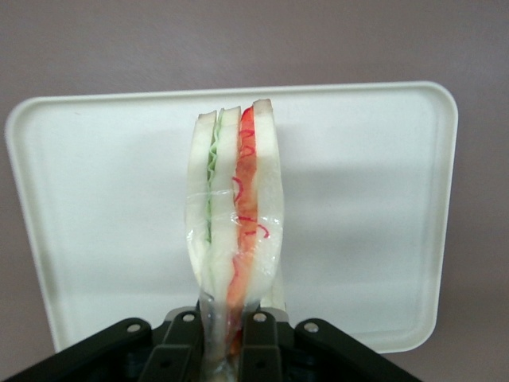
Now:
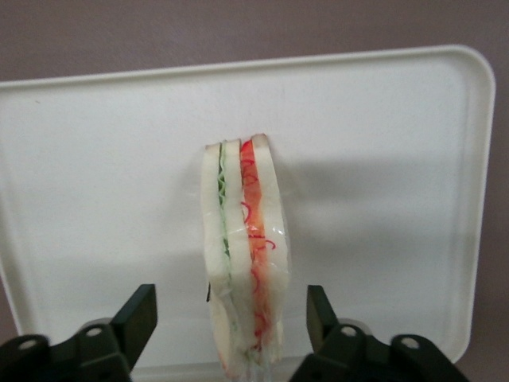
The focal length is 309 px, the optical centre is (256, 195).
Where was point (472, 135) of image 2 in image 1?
[440, 153]
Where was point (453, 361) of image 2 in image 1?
[422, 341]
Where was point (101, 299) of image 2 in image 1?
[123, 286]
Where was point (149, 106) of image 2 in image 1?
[175, 120]
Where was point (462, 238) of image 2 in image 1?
[431, 237]
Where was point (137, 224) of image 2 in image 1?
[158, 221]
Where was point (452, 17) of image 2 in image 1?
[425, 59]
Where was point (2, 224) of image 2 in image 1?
[39, 218]
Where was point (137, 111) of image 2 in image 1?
[164, 124]
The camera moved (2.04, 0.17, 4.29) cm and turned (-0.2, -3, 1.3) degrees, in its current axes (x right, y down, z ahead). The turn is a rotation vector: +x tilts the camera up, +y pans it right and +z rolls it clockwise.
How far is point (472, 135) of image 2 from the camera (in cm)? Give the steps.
Same point in image 1: (440, 153)
Lens distortion: small
Corrected for the turn = (440, 153) rotated by (0.2, 3, -1.3) degrees = (462, 146)
Shift in y = 146 - 135 = 11 px
Pixels from centre = 146 - 195 = -49 px
Depth = (focal length × move down - pixels from centre × move ahead) / shift = (309 × 0.17 - (-49) × 4.29) / 11 = (52.53 - (-210.21)) / 11 = 262.74 / 11 = 23.9 cm
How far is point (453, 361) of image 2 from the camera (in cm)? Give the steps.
Same point in image 1: (422, 341)
Lens distortion: small
Corrected for the turn = (422, 341) rotated by (0.2, 3, -1.3) degrees = (447, 340)
Shift in y = 340 - 361 = -21 px
Pixels from centre = 340 - 195 = 145 px
Depth = (focal length × move down - pixels from centre × move ahead) / shift = (309 × 0.17 - 145 × 4.29) / (-21) = (52.53 - 622.05) / (-21) = -569.52 / (-21) = 27.1 cm
